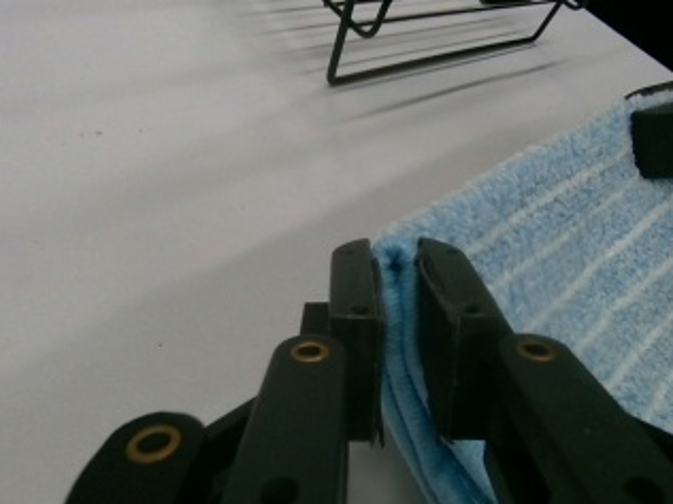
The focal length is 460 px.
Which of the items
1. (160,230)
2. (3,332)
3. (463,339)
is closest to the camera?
(463,339)

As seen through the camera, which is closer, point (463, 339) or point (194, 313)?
point (463, 339)

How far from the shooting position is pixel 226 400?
13.4 cm

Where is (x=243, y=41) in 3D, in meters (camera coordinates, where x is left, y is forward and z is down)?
(0.048, 0.240, -0.109)

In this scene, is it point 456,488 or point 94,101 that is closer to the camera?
point 456,488

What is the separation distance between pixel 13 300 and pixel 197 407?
62 millimetres

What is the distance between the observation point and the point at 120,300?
0.470ft

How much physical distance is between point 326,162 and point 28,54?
5.22 inches

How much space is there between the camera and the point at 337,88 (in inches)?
9.36

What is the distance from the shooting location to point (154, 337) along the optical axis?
0.14 m

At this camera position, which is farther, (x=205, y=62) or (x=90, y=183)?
(x=205, y=62)

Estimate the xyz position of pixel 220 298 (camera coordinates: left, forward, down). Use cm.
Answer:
(3.8, 15.2, 1.5)

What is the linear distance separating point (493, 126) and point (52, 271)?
22.1cm

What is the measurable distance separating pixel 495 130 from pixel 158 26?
183mm

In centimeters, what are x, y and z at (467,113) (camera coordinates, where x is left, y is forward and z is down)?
(-7.3, 25.6, -7.7)

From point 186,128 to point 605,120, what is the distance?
0.15 metres

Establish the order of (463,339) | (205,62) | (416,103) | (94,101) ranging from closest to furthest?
(463,339)
(94,101)
(205,62)
(416,103)

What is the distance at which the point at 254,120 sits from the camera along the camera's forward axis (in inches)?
8.15

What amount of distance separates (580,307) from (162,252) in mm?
134

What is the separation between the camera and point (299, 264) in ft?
0.55

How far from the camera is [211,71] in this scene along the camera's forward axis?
0.22 meters

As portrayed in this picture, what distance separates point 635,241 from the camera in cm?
14.7

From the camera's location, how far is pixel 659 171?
0.484 feet
